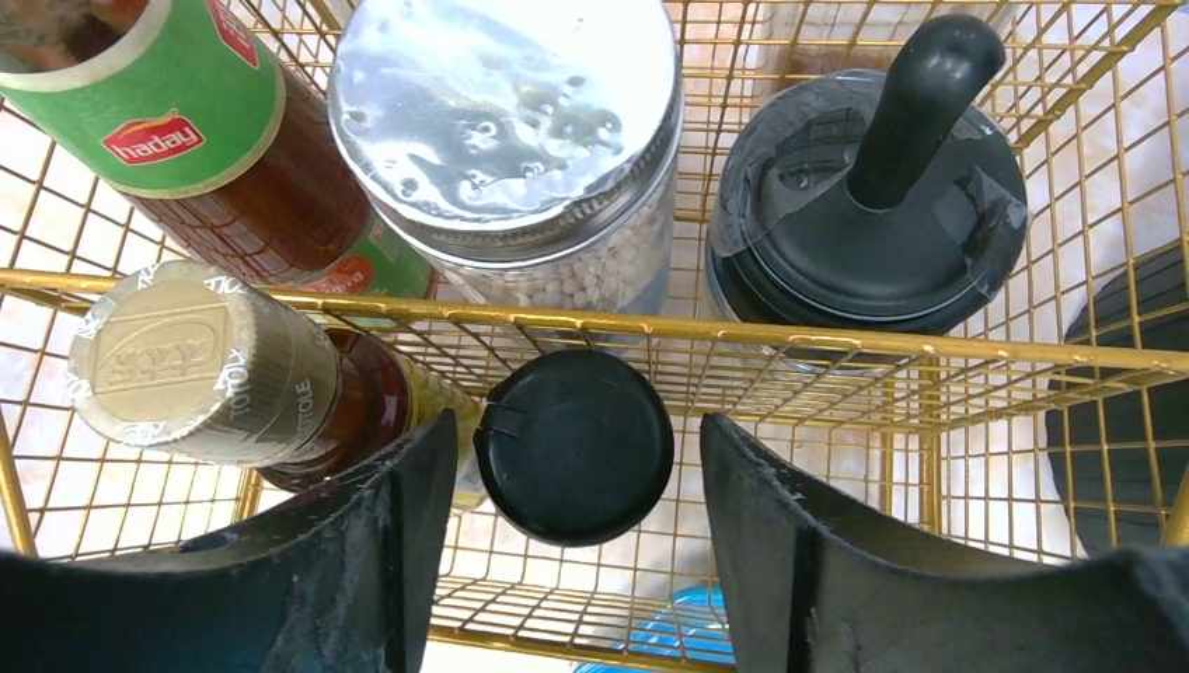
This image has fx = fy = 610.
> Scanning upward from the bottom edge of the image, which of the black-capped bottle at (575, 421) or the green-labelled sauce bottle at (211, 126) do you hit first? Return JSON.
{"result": "the black-capped bottle"}
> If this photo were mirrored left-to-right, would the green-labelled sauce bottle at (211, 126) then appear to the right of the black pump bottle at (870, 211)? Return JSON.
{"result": "yes"}
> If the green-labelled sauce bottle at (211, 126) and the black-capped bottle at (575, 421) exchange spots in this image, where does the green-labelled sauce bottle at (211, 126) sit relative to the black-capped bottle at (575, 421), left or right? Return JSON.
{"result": "right"}
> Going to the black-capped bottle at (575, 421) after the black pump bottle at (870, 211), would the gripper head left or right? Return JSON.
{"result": "left"}
